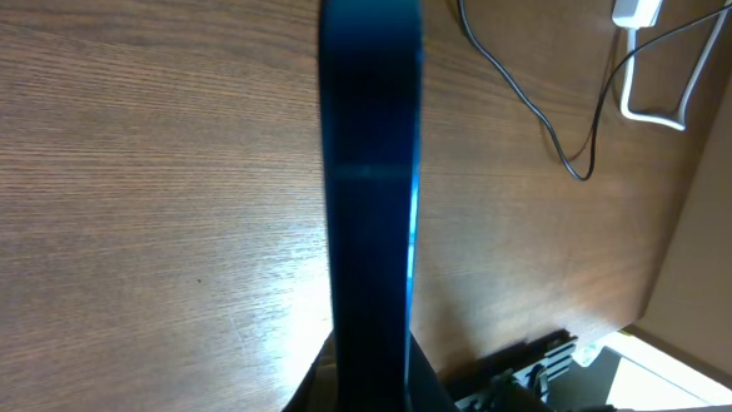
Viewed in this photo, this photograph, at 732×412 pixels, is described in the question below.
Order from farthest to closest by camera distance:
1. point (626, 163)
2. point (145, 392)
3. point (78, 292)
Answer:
point (626, 163) → point (145, 392) → point (78, 292)

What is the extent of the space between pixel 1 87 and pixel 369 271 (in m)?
0.22

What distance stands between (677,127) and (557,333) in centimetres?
35.5

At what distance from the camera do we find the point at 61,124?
7.87 inches

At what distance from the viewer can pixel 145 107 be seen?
21.7 centimetres

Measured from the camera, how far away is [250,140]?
10.04 inches

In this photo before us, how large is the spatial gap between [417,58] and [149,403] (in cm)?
30.8

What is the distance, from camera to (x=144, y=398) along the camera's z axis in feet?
0.88

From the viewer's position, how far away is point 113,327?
24.2cm

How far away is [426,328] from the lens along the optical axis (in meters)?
0.42

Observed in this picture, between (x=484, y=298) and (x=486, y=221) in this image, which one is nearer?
(x=486, y=221)

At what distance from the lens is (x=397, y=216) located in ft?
0.17

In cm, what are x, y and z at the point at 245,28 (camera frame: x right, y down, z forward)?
(-6.9, -10.2, 23.3)

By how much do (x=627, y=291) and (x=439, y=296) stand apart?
52.8 centimetres

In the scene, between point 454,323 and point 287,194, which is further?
point 454,323

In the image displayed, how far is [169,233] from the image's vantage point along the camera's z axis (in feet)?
0.80

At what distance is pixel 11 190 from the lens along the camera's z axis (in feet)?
0.65

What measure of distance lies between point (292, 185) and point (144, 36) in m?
0.12

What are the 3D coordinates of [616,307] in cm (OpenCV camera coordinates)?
(45.8, 18.6, 72.9)

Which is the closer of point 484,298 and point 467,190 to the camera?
point 467,190

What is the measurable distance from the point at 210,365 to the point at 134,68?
0.652 ft

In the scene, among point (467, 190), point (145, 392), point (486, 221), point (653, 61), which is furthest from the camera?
point (653, 61)

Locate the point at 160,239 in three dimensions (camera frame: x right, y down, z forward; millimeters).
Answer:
(-121, 20, 243)
